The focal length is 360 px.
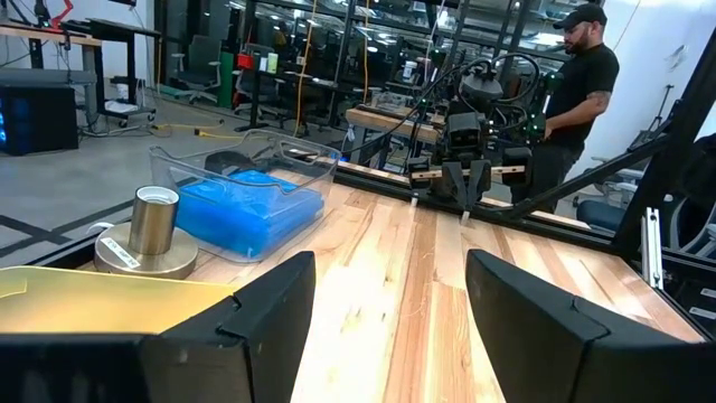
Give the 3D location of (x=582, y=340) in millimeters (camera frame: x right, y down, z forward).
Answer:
(36, 22, 59)

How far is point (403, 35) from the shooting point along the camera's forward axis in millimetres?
3947

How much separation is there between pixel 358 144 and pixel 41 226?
5.734 feet

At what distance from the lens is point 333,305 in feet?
1.283

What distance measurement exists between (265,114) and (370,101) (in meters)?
2.770

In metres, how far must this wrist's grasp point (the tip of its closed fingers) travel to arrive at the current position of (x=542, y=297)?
0.045

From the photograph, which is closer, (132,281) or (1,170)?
(132,281)

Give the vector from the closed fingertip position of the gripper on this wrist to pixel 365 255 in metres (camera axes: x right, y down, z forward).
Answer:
(-0.004, 0.052, 0.400)

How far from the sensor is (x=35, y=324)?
257 millimetres

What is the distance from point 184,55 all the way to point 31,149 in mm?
2697

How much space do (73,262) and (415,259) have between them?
0.408m

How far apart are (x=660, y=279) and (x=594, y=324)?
2.382ft

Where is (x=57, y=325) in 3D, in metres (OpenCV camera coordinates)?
(-0.222, 0.088, 0.262)

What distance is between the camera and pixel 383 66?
3.982 metres

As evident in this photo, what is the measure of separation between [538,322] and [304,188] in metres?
0.455

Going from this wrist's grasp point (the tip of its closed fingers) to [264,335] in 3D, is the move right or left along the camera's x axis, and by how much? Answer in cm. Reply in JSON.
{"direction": "left", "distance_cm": 2.8}

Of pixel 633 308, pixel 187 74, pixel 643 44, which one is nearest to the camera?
pixel 633 308

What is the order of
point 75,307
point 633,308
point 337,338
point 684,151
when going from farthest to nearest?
point 684,151
point 633,308
point 337,338
point 75,307

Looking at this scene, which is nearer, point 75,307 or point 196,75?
point 75,307

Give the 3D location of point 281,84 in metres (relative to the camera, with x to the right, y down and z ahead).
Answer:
(-0.991, -1.501, 4.516)

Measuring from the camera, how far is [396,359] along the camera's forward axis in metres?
0.334

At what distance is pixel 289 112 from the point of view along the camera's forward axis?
15.167 ft

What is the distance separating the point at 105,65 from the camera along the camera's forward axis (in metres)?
3.831

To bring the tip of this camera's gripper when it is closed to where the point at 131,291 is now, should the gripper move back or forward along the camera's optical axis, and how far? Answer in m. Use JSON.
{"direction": "forward", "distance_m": 0.155}

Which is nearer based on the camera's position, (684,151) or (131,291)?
(131,291)

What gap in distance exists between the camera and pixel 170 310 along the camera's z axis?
27.1 cm

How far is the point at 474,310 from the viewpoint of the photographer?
3.90 inches
